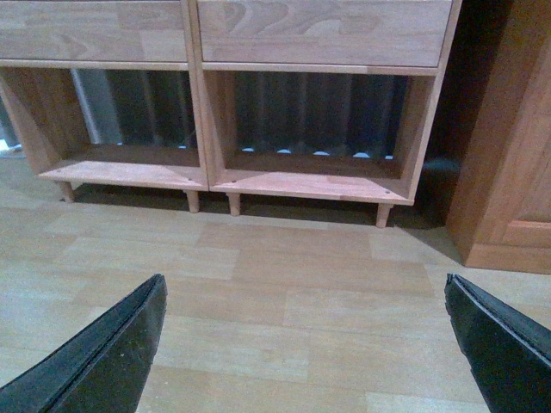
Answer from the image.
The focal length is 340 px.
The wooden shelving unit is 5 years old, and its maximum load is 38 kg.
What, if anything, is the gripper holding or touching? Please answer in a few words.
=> Nothing at all.
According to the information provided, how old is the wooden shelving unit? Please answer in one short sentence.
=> The wooden shelving unit is 5 years old.
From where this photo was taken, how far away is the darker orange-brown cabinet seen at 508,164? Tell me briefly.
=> 76 centimetres or so.
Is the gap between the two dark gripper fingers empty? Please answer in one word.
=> Yes
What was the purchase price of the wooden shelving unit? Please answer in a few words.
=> Cannot be determined from the photo.
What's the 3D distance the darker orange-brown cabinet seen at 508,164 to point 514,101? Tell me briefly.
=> Around 14 centimetres.
